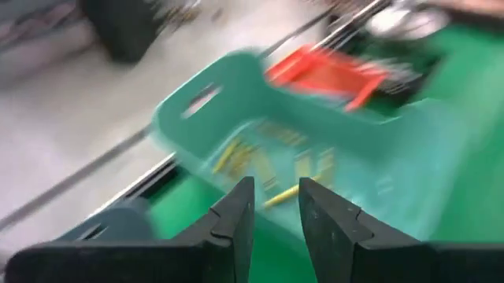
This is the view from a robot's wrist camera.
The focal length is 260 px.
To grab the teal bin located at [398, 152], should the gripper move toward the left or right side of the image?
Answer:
right
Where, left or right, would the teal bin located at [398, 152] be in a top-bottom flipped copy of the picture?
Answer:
right
